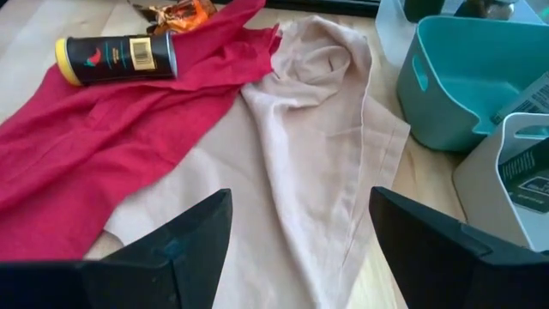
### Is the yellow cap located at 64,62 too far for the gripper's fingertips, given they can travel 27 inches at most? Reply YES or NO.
NO

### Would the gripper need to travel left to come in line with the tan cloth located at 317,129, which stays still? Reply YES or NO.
NO

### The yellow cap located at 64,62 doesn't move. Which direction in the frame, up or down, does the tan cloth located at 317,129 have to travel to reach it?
up

